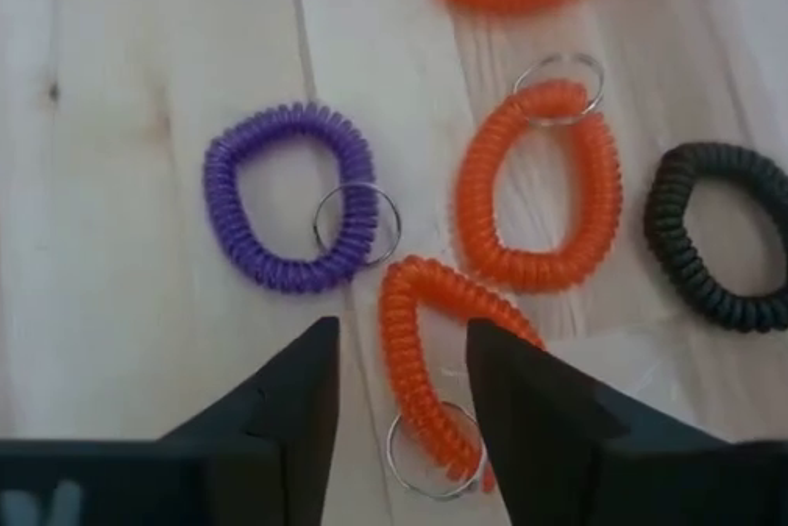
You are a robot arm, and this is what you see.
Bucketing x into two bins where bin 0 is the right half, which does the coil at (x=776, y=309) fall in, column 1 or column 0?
column 0
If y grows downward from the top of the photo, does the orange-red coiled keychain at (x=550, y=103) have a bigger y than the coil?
no
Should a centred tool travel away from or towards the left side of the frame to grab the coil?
away from
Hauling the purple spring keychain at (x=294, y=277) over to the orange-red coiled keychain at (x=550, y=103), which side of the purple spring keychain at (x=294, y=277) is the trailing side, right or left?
left
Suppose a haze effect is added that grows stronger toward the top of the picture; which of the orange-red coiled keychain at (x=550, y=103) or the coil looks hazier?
the orange-red coiled keychain
